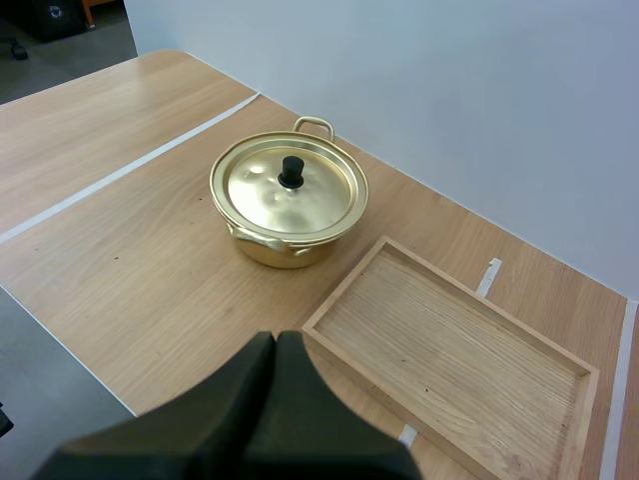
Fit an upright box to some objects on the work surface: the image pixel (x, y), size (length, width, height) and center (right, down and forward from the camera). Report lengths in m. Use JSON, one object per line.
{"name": "gold pot", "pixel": [285, 199], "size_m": [0.166, 0.162, 0.100], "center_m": [-0.034, -0.046, 0.438]}

